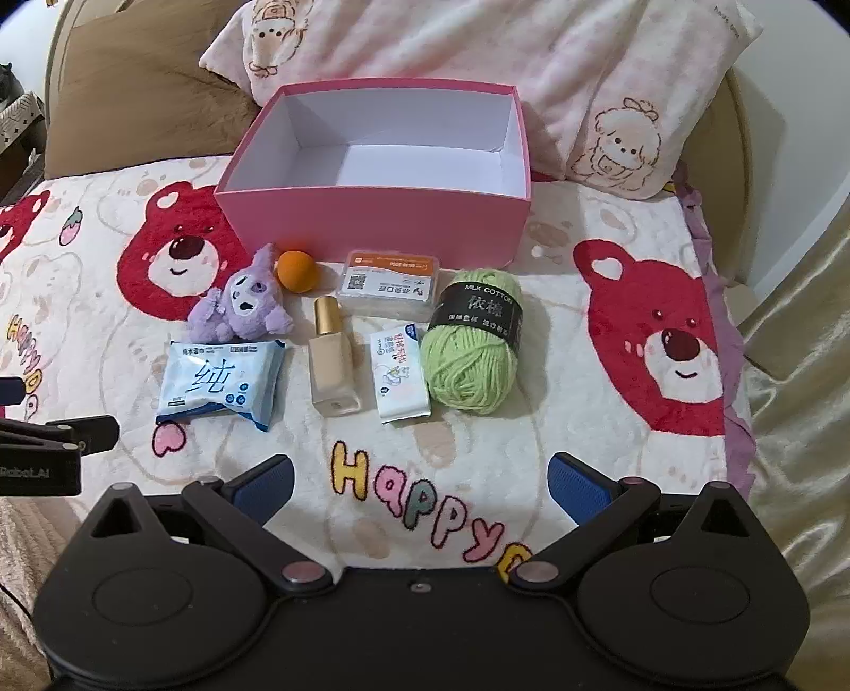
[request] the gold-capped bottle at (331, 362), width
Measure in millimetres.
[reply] 39 mm
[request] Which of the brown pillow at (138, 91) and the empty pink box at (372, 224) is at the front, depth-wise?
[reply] the empty pink box
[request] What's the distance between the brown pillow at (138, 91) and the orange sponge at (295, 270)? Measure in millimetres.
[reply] 492 mm
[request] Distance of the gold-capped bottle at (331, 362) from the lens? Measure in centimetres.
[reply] 33.0 cm
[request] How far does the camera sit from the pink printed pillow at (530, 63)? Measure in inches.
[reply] 14.0 in
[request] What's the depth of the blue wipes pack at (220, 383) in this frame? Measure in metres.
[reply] 0.318 m
